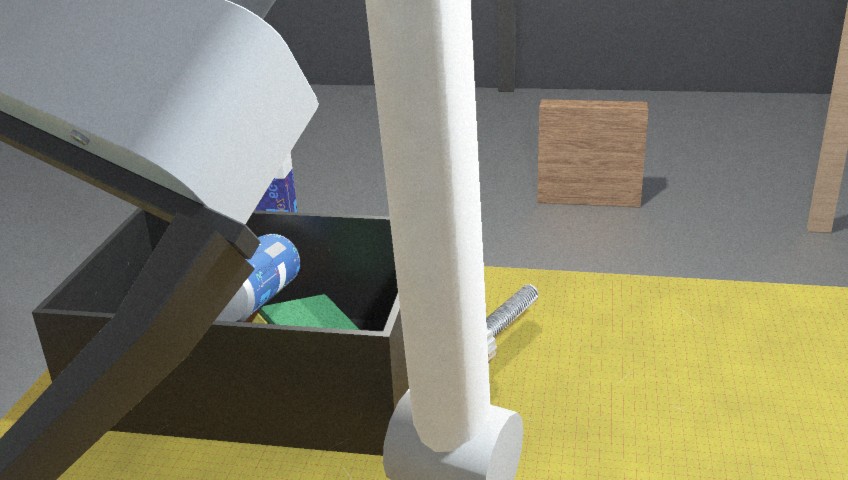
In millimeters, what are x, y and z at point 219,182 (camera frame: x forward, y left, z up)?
(227, 51, 14)

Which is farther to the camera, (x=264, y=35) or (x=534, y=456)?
(x=534, y=456)

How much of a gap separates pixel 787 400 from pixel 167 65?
2.325ft

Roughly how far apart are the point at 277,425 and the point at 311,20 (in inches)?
146.93

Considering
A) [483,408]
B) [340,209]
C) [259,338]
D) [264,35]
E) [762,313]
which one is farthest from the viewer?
[340,209]

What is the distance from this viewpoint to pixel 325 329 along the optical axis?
69.9cm

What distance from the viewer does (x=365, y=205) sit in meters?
3.20

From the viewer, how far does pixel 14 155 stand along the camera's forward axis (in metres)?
3.75

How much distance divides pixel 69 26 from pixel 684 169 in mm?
3313

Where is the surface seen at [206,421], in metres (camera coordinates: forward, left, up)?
(0.763, 0.184, -0.154)

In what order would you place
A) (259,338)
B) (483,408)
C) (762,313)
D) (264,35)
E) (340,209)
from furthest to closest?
(340,209) → (762,313) → (259,338) → (483,408) → (264,35)

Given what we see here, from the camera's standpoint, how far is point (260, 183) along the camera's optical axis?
0.801ft

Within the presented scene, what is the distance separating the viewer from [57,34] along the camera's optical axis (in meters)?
0.23

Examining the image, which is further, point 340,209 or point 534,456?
point 340,209

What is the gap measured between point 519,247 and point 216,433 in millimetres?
2173

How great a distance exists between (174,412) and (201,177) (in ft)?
1.94

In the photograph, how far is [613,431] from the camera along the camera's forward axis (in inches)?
29.99

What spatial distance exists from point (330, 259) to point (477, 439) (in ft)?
1.19

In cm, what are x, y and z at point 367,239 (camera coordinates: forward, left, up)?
(87.7, 5.5, 0.0)

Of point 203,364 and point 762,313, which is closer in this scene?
point 203,364

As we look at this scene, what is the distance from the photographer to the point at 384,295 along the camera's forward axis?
0.91 m

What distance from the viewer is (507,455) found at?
59.8 cm

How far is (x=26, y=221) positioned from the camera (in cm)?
319.0
